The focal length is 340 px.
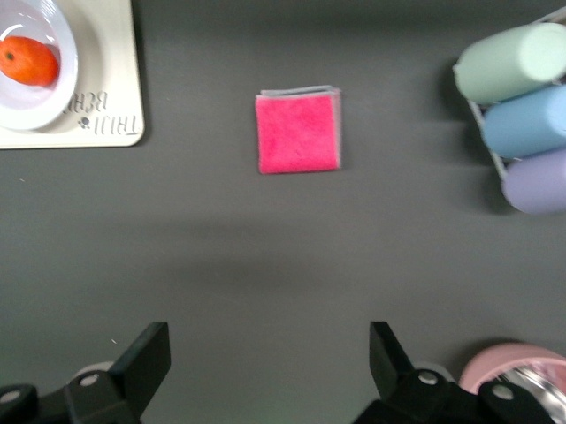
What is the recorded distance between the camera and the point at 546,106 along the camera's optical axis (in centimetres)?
34.3

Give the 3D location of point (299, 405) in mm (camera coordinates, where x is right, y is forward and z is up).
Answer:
(25, 625, -353)

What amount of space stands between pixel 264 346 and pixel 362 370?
17.5cm

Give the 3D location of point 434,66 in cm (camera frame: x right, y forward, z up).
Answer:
(20.9, 47.7, 20.6)

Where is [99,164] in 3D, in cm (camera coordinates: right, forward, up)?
(-31.5, 57.5, 8.2)

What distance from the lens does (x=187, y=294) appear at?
60.7 centimetres

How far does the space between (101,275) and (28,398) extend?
590 millimetres

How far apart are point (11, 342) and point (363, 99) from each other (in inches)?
31.81

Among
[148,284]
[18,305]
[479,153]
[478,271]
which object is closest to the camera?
[479,153]

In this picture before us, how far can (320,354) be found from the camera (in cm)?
59.7

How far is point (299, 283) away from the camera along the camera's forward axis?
1.883ft

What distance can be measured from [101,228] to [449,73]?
2.006 feet

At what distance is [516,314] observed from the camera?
0.54 m

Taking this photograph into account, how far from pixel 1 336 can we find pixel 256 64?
72.6 centimetres

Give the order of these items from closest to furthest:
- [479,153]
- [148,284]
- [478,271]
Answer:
1. [479,153]
2. [478,271]
3. [148,284]

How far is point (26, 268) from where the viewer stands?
0.64 m

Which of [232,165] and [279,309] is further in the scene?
[279,309]

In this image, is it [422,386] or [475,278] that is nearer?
[422,386]

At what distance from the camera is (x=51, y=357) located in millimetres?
675

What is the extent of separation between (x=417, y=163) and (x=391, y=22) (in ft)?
0.66

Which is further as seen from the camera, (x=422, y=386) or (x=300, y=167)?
(x=300, y=167)

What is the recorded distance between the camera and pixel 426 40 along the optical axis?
18.55 inches

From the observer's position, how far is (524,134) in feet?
1.22
